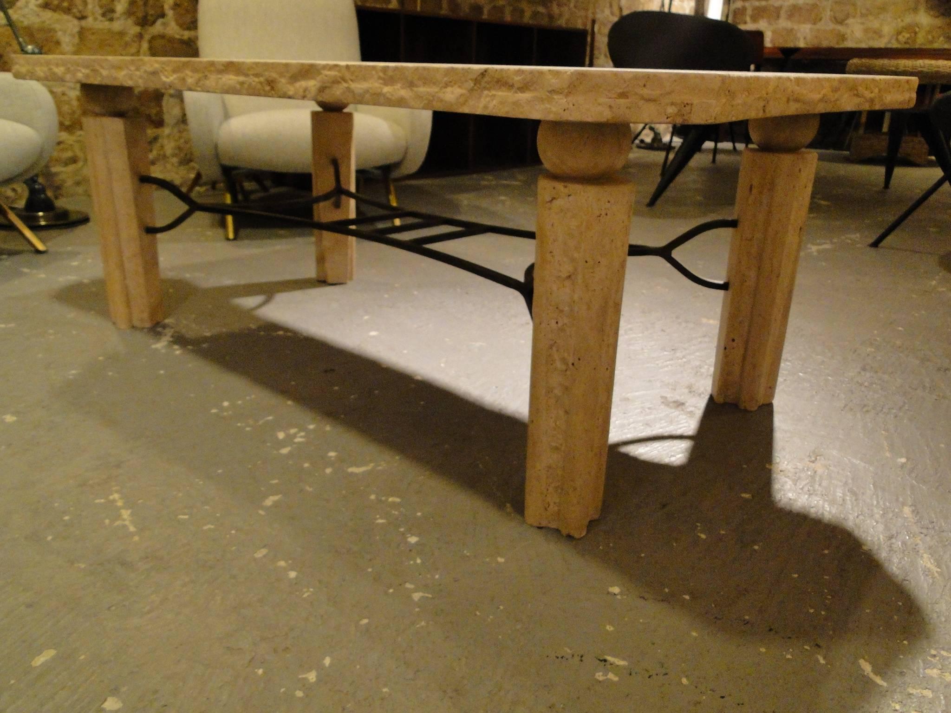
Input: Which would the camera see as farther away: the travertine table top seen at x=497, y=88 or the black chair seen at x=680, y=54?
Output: the black chair
